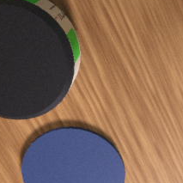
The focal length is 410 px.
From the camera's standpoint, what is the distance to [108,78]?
0.313m

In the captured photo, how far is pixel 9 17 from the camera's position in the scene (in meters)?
0.270

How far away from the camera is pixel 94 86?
317 millimetres

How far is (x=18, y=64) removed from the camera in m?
0.281

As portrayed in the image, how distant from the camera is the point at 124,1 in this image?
0.291m

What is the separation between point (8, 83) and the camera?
11.29 inches
